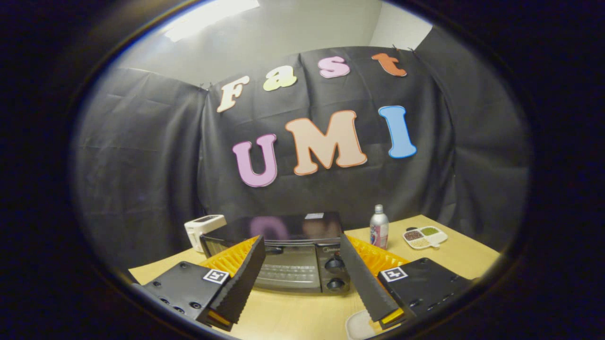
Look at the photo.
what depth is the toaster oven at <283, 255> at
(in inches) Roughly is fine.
10
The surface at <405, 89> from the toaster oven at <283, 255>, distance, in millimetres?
994
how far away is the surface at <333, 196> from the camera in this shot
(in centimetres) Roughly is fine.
74
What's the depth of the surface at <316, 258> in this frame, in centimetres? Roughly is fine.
24
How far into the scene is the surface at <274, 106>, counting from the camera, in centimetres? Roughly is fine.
80
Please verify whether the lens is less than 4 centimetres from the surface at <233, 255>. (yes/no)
No.
